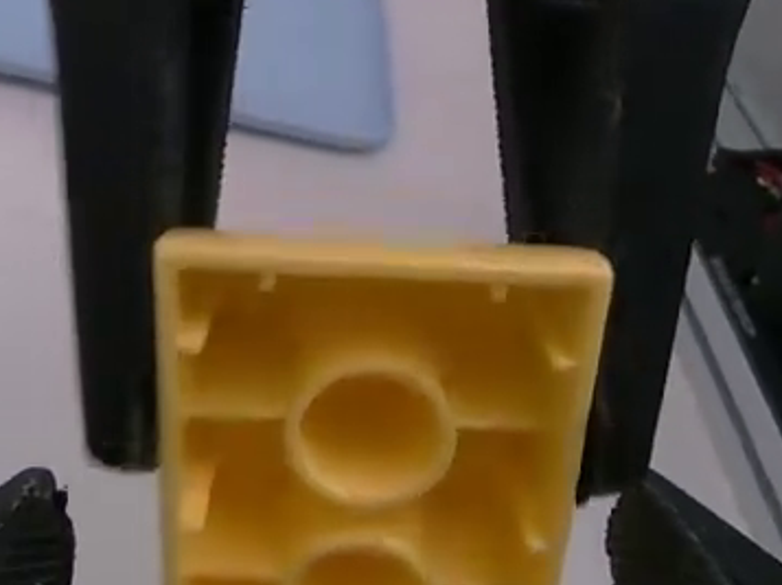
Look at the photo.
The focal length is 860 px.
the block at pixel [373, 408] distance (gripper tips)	3.4 cm
